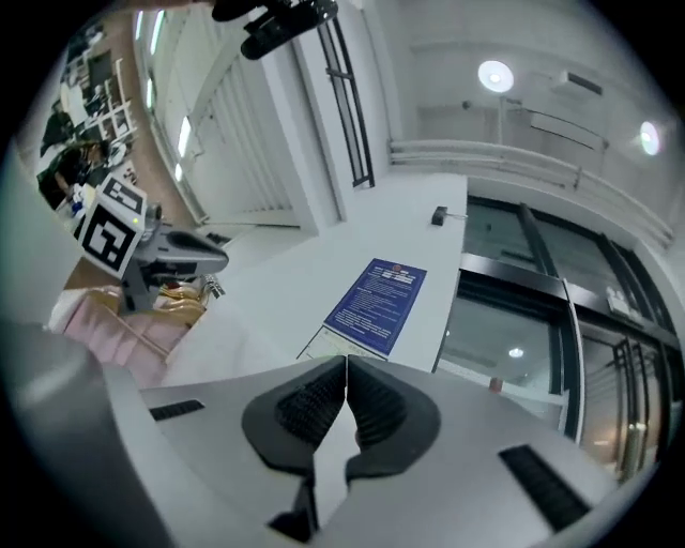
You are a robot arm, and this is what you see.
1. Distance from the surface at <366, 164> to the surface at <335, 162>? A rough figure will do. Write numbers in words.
One hundred seventeen centimetres.
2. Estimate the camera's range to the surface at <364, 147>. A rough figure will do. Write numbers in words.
One hundred ninety-three centimetres.
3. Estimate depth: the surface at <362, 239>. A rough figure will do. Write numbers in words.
One hundred sixteen centimetres.
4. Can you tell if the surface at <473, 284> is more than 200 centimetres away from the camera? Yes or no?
No.
